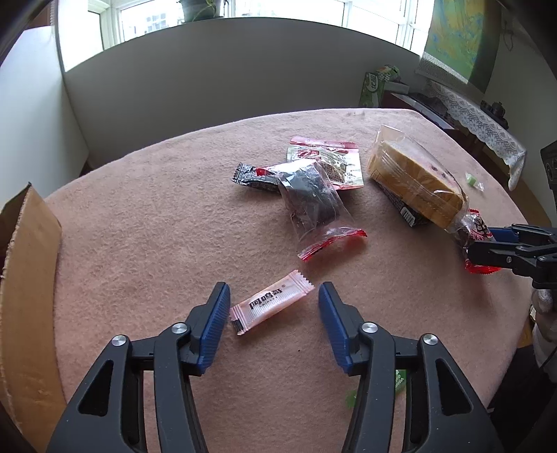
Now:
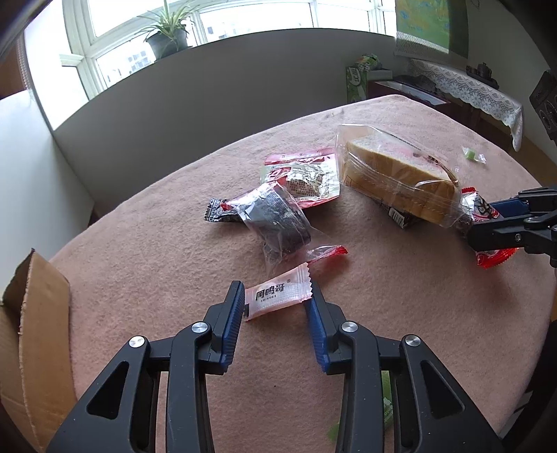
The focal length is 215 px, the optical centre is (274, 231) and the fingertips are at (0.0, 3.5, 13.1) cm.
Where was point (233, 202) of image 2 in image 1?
[272, 168]
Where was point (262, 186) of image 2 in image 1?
[300, 161]
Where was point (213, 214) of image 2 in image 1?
[241, 177]
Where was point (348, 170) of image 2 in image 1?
[378, 165]
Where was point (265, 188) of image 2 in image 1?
[305, 163]
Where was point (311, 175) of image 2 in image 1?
[338, 162]
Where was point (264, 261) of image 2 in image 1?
[291, 230]
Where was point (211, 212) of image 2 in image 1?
[239, 175]
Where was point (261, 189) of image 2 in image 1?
[301, 163]
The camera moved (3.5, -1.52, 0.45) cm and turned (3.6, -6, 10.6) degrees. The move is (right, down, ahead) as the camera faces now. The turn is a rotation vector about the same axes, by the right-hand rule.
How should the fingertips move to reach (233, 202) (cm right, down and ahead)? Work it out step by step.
In image 1: (272, 168)
Lens distortion: small
Without the rotation = (272, 168) rotated by (-3.6, 6, -10.6) degrees = (284, 182)
Parallax in x = 284 − 233 = 51 px
Pixels from centre = 284 − 274 = 10 px
Depth = (focal length × move right − pixels from centre × move ahead) / parallax = (215 × 3.5 − 10 × 0.45) / 51 = (752.5 − 4.5) / 51 = 748 / 51 = 14.7 cm
Right of the camera = (x − centre x) × depth / focal length = (233 − 274) × 14.7 / 215 = -2.8 cm
Down from the camera = (y − centre y) × depth / focal length = (202 − 231) × 14.7 / 215 = -2.0 cm
Offset = (right, down, depth) − fingertips = (-2.8, -2.0, 14.7) − (0.0, 3.5, 13.1) = (-2.8, -5.5, 1.6) cm
Between the fingers? no
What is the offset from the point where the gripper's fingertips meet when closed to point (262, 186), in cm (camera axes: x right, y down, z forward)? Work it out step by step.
In image 1: (300, 161)
Lens distortion: small
Without the rotation = (300, 161) rotated by (-3.6, 6, -10.6) degrees = (310, 169)
Parallax in x = 310 − 262 = 48 px
Pixels from centre = 310 − 274 = 36 px
Depth = (focal length × move right − pixels from centre × move ahead) / parallax = (215 × 3.5 − 36 × 0.45) / 48 = (752.5 − 16.2) / 48 = 736.3 / 48 = 15.3 cm
Right of the camera = (x − centre x) × depth / focal length = (262 − 274) × 15.3 / 215 = -0.9 cm
Down from the camera = (y − centre y) × depth / focal length = (186 − 231) × 15.3 / 215 = -3.2 cm
Offset = (right, down, depth) − fingertips = (-0.9, -3.2, 15.3) − (0.0, 3.5, 13.1) = (-0.9, -6.7, 2.2) cm
Between the fingers? no
